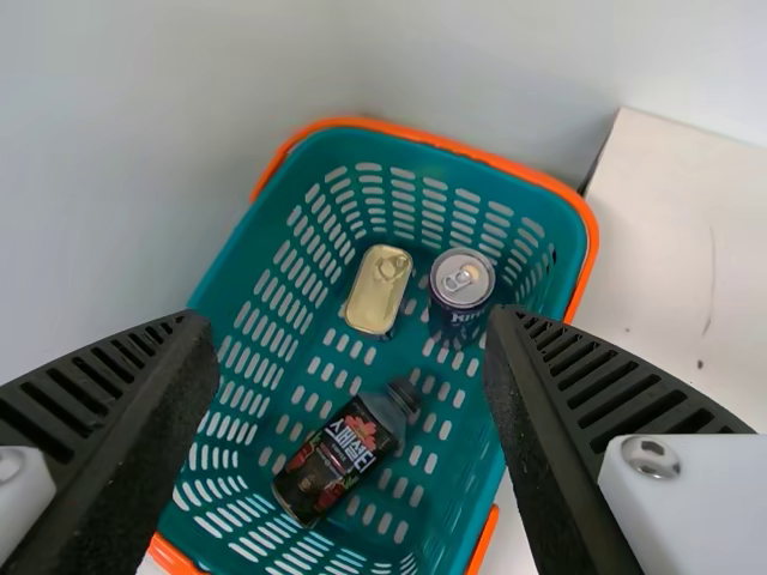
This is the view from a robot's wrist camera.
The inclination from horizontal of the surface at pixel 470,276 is 0 deg.
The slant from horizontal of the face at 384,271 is 1 deg.
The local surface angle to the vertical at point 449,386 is 88 deg.
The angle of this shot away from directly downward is 20 deg.
